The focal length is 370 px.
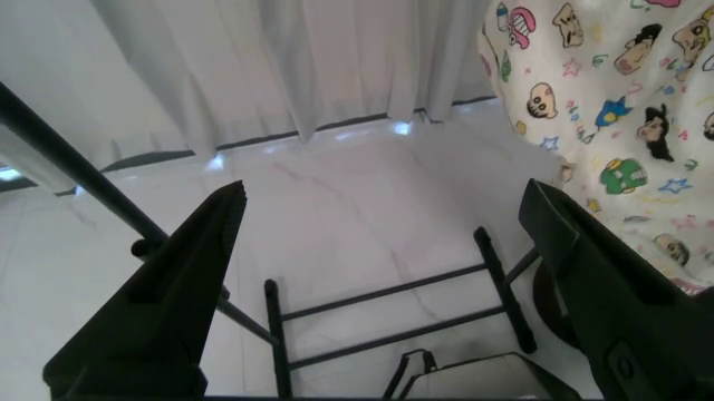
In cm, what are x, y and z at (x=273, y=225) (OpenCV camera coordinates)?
(-28.5, 8.2, 126.8)

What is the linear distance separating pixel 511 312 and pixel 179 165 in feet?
4.240

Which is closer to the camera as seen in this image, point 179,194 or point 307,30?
point 307,30

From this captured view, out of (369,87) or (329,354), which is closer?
(329,354)

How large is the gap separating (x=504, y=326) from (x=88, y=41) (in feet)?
4.722

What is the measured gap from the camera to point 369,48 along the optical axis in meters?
1.246

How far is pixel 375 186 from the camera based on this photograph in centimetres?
133.9

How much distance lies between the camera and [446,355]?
3.402ft

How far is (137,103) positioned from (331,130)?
0.690 meters

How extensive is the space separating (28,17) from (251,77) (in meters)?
0.576

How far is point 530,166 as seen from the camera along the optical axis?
53.60 inches

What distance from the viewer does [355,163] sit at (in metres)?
1.394

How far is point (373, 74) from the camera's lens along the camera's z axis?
1340mm

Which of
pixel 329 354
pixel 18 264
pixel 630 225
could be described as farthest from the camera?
pixel 18 264

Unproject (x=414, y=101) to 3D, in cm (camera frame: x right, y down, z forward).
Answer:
(22.6, -38.5, 138.4)

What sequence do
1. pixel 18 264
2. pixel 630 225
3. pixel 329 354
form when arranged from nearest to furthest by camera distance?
1. pixel 630 225
2. pixel 329 354
3. pixel 18 264

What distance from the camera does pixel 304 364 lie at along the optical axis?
1035 millimetres

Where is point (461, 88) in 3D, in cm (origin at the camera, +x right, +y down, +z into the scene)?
(42.2, -45.4, 143.8)

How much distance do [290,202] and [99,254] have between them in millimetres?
672

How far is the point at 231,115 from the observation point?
1.358 meters

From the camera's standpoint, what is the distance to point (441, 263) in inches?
46.50

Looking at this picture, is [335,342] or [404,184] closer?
[335,342]

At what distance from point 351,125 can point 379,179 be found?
28.3 centimetres
